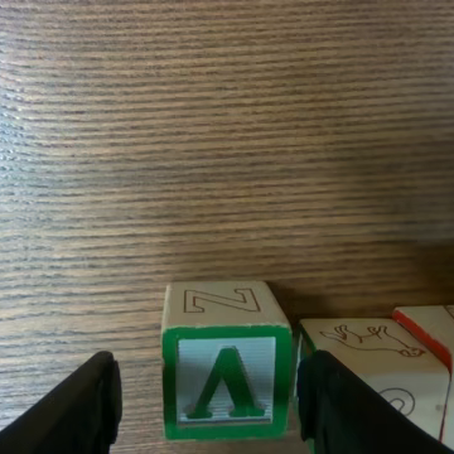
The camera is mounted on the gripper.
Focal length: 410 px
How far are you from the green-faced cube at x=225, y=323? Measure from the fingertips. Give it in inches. About 0.5 in.
